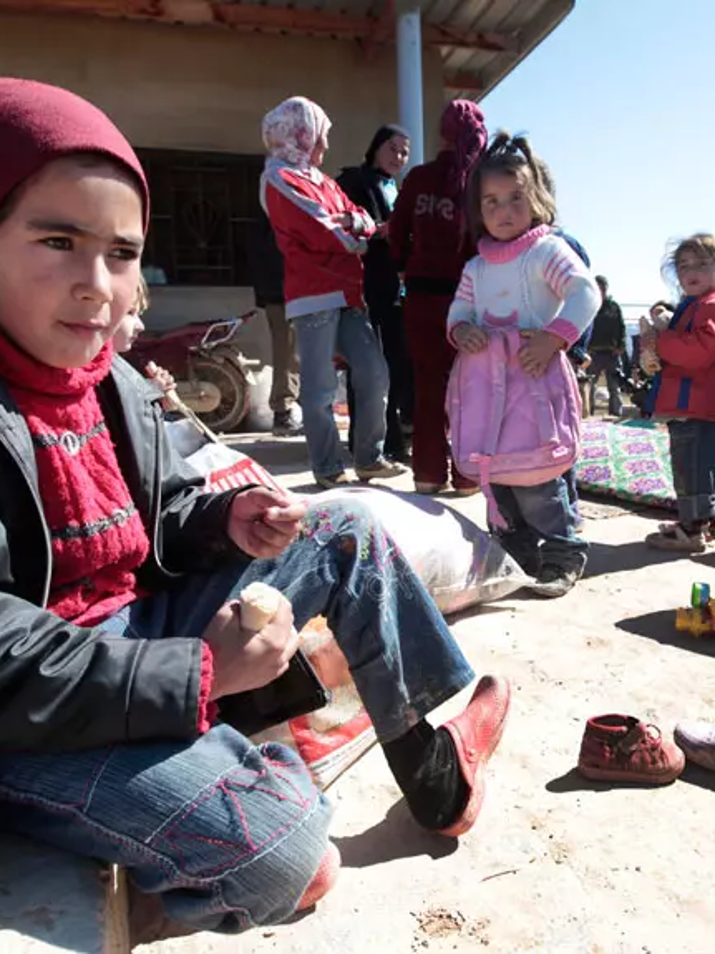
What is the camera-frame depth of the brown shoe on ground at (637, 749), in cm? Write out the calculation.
Edge pixels: (580, 745), (685, 758)
Physical span parallel to the image plane ≈ 24.2 cm
Span in pixels = √((685 − 580)² + (758 − 745)²) = 106 px
Focal length ≈ 850 px
Distance = focal length × physical span / span in pixels = 850 × 24.2 / 106 = 194.1 cm
